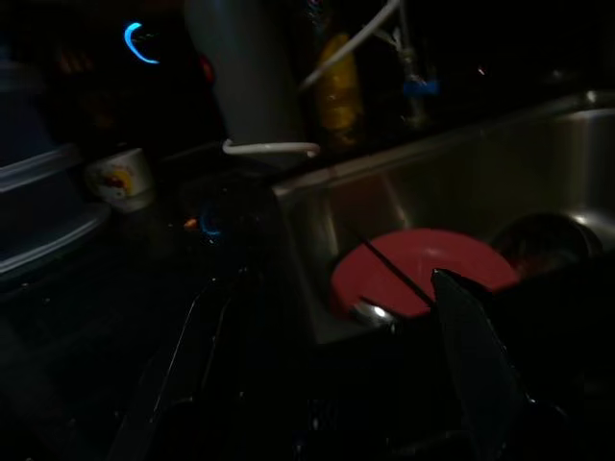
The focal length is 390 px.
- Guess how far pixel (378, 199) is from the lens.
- 57.2 cm
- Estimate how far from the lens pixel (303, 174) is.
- 57.8 cm
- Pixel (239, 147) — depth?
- 53.6 cm
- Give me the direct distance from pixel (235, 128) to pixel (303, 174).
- 11.6 cm
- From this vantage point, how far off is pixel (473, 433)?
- 7.8 cm
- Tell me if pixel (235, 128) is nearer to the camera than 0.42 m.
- no
